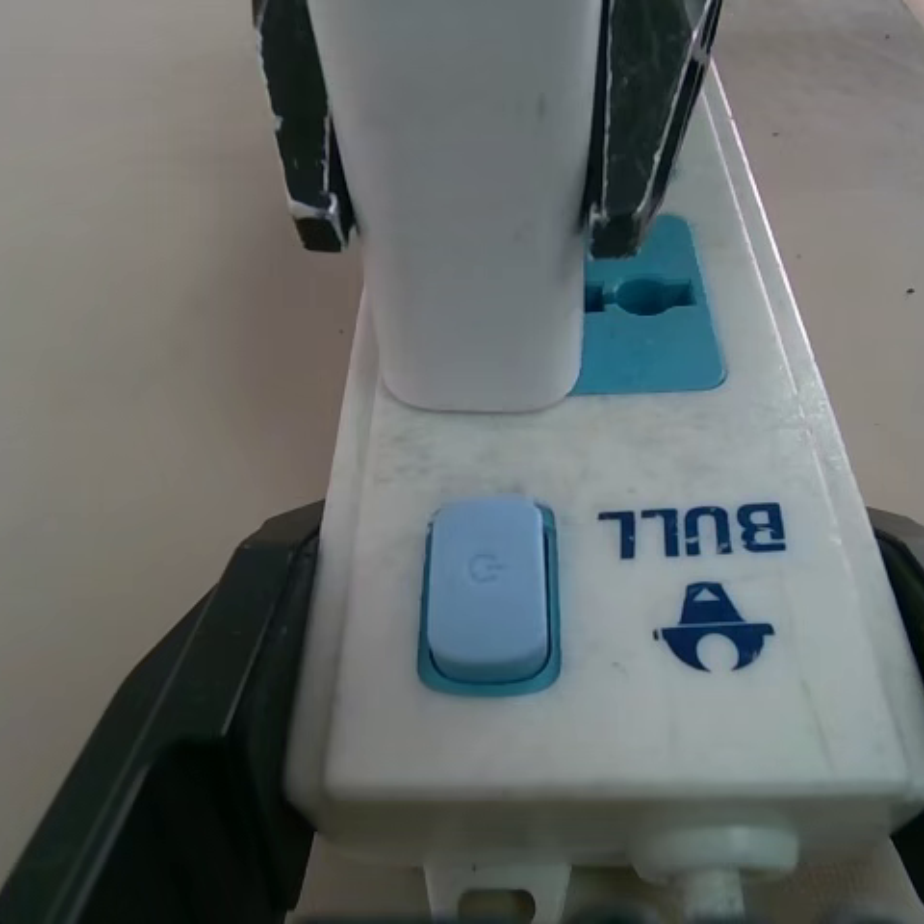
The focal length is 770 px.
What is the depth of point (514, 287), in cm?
7.9
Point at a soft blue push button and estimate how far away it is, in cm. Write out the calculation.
Position in the image: (487, 588)
Edges: (488, 497), (488, 695)
Size in the image = 695 - 497 = 198 px
Physical size: about 2.0 cm
Depth = focal length * physical size / size in the image = 770 * 2.0 / 198 = 7.8 cm
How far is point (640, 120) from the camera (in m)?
0.068
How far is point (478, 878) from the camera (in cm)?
7.9
